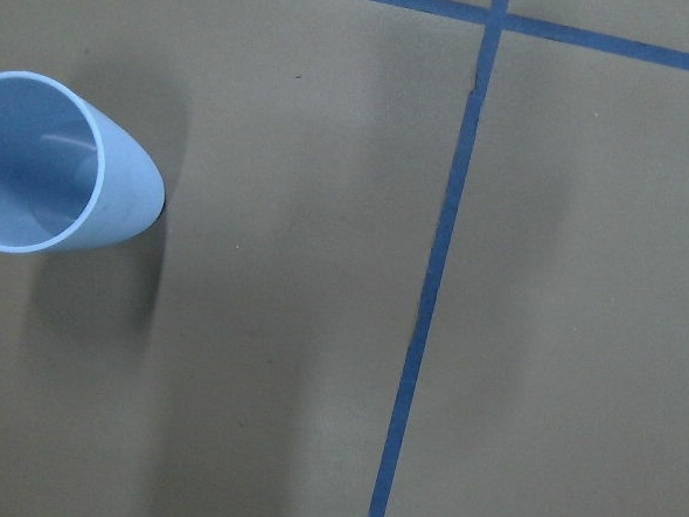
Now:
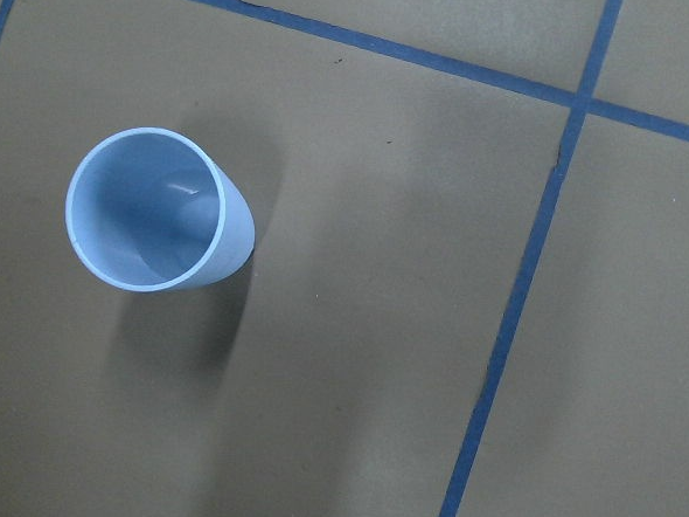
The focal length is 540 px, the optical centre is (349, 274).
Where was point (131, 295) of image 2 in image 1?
[40, 264]
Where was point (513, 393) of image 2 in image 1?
[446, 328]
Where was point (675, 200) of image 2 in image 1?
[597, 115]
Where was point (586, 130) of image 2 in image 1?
[503, 48]
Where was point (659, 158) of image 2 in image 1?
[578, 72]
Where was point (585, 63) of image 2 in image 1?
out of view
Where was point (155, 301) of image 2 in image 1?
[67, 268]
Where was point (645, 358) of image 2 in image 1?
[575, 280]
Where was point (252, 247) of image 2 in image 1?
[163, 201]
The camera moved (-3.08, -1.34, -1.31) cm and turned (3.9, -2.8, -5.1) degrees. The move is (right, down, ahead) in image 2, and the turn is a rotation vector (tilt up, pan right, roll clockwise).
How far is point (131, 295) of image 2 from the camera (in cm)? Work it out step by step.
In image 1: (40, 264)
Lens distortion: small
Without the rotation = (40, 264) rotated by (-3.9, 2.8, 5.1) degrees = (75, 275)
Shift in x = 75 − 131 = -56 px
Pixels from centre = 75 − 349 = -274 px
Depth = (focal length × move right − pixels from centre × move ahead) / shift = (540 × (-3.08) − (-274) × (-1.31)) / (-56) = (-1663.2 − 358.94) / (-56) = -2022.14 / (-56) = 36.1 cm
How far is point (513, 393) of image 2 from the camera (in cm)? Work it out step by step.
In image 1: (446, 328)
Lens distortion: small
Without the rotation = (446, 328) rotated by (-3.9, 2.8, 5.1) degrees = (468, 376)
Shift in x = 468 − 513 = -45 px
Pixels from centre = 468 − 349 = 119 px
Depth = (focal length × move right − pixels from centre × move ahead) / shift = (540 × (-3.08) − 119 × (-1.31)) / (-45) = (-1663.2 − (-155.89)) / (-45) = -1507.31 / (-45) = 33.5 cm
